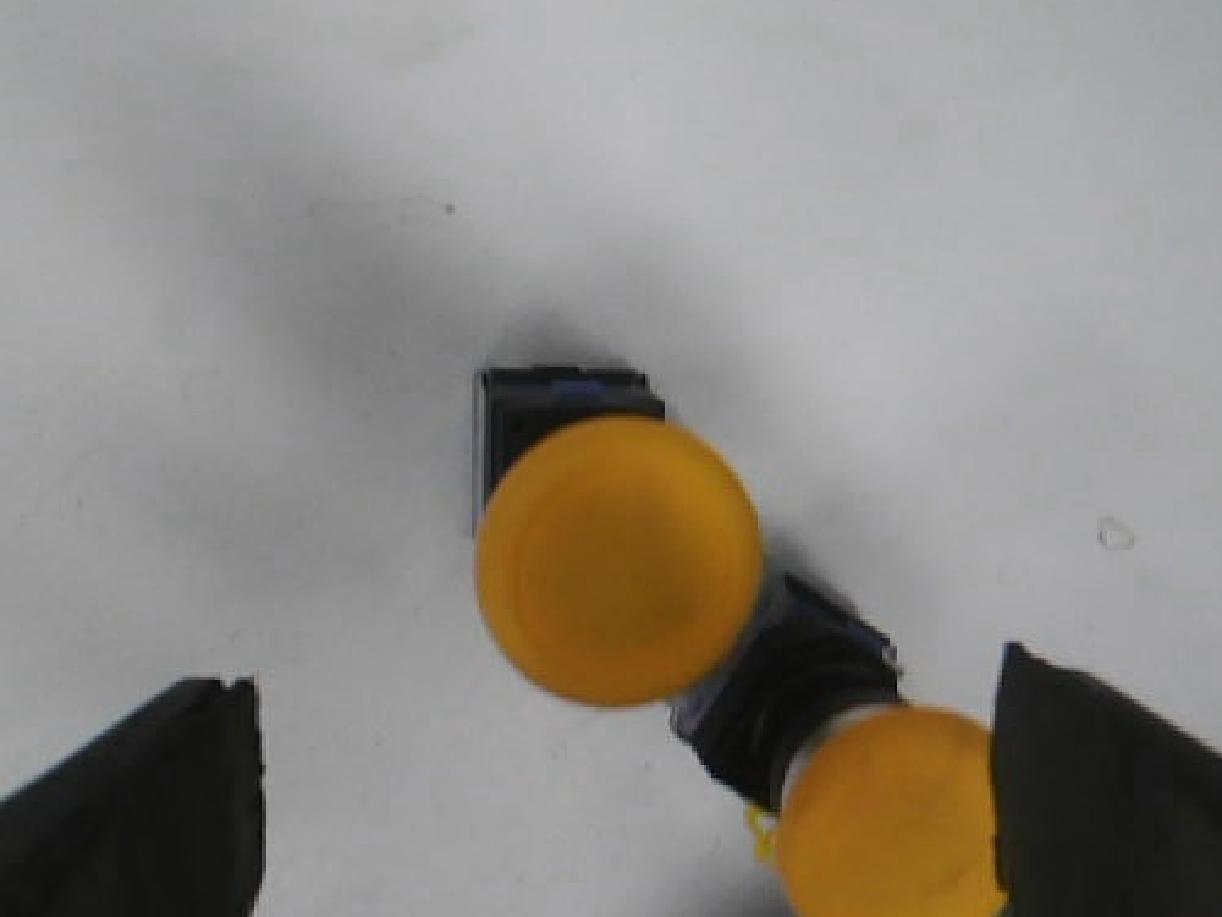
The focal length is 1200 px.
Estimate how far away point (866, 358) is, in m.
0.238
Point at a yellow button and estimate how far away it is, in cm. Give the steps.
Pixel: (617, 536)
Endpoints: (619, 416), (619, 705)
Span in the image = 705 − 416 = 289 px
Physical span ≈ 3.8 cm
Distance from the camera = focal length × physical span / span in the image = 1200 × 3.8 / 289 = 15.8 cm
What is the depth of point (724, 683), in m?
0.219
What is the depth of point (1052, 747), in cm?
10.5
